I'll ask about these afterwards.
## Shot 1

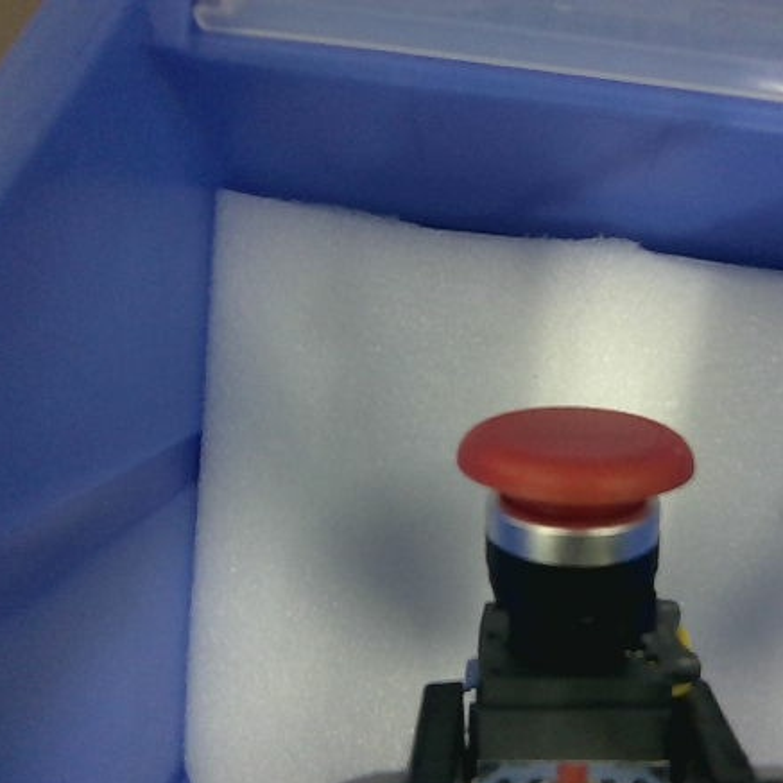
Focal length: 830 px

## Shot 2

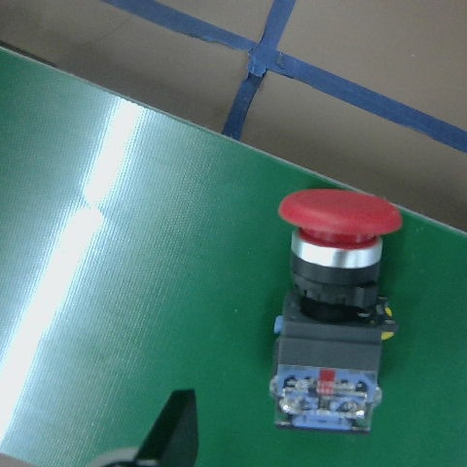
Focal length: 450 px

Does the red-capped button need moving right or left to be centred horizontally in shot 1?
left
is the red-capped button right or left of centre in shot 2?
right
